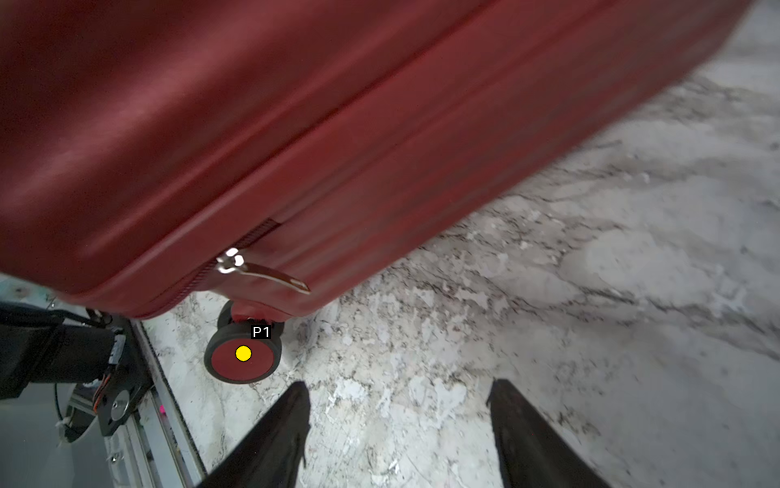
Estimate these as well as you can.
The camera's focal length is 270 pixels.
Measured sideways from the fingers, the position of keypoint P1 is 106 millimetres left.
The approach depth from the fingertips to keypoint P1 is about 77 millimetres.
